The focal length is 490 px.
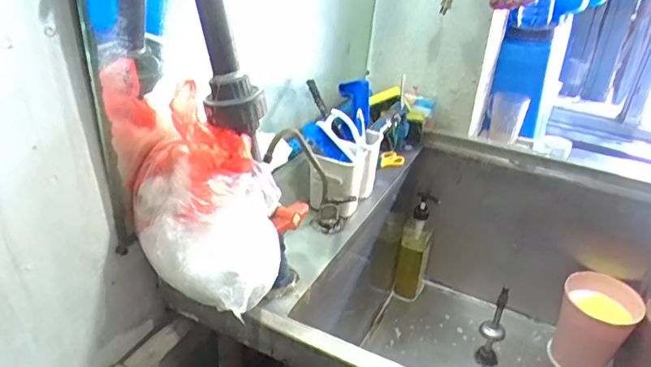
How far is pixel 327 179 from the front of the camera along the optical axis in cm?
80.9

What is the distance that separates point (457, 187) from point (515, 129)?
1.254 feet

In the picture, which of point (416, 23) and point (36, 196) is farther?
point (416, 23)

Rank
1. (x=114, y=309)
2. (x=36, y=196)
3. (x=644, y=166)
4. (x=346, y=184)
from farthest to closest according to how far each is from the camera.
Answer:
(x=644, y=166)
(x=346, y=184)
(x=114, y=309)
(x=36, y=196)

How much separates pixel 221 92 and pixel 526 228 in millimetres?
929

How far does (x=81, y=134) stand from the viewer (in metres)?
0.518

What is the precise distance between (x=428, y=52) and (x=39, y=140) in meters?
0.900

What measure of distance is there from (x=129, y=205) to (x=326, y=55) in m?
0.563

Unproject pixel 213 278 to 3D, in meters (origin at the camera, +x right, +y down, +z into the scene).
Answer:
(-0.120, 0.101, 0.525)

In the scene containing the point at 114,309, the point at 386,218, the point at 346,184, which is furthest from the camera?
the point at 386,218

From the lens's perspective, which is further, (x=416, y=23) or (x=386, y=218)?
(x=386, y=218)

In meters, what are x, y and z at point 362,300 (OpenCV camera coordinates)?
(0.103, 0.326, 1.376)

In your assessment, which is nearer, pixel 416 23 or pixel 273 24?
pixel 273 24

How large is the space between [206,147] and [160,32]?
168 millimetres

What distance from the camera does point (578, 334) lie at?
3.538 feet

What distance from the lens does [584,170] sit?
1059 mm

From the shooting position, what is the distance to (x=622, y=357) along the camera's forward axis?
1060mm

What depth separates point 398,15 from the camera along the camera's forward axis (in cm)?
112.5

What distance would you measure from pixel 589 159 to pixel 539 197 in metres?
0.953

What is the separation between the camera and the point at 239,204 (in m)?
0.571

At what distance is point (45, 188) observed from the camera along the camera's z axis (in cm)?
49.7

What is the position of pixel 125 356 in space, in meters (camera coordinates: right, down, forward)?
(-0.276, 0.239, 0.678)

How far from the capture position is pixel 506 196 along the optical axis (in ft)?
3.930
